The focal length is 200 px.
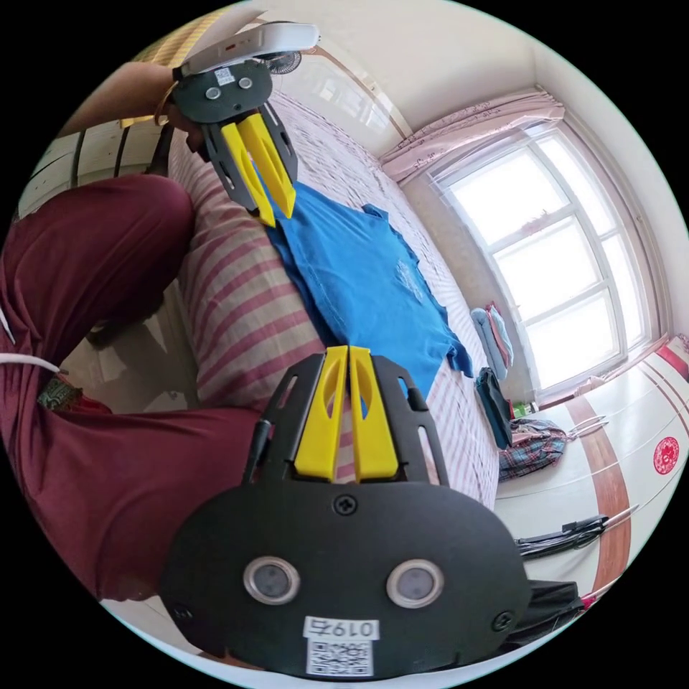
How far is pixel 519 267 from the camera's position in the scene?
205.4 cm

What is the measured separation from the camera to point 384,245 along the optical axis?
648 mm

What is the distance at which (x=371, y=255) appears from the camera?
0.529m

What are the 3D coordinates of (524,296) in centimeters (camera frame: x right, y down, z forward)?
(244.8, -74.8, 209.7)

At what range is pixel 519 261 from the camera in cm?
202.7

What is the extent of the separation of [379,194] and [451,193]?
1.952 metres

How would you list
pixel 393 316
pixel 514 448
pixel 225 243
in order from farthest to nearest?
pixel 514 448 → pixel 393 316 → pixel 225 243

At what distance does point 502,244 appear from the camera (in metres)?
2.076

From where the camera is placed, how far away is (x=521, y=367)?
211.5cm

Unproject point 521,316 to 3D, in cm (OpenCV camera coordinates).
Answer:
(242.2, -47.4, 216.9)

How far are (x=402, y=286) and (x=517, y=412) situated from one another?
108.99 inches

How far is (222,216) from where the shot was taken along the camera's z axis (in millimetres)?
269

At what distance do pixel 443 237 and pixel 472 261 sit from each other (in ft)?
1.631

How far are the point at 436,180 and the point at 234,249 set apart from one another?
10.397ft

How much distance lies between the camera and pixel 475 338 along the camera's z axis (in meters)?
1.544

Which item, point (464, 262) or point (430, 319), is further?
point (464, 262)

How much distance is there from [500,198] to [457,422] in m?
3.230

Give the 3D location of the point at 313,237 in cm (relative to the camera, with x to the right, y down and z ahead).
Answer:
(-6.1, -20.7, 33.4)

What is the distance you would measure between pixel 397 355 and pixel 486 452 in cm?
74.9

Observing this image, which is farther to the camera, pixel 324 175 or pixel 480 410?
pixel 480 410

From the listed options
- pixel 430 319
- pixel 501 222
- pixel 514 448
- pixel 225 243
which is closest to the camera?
pixel 225 243

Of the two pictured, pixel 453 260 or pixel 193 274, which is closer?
pixel 193 274

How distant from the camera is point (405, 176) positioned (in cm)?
213.8
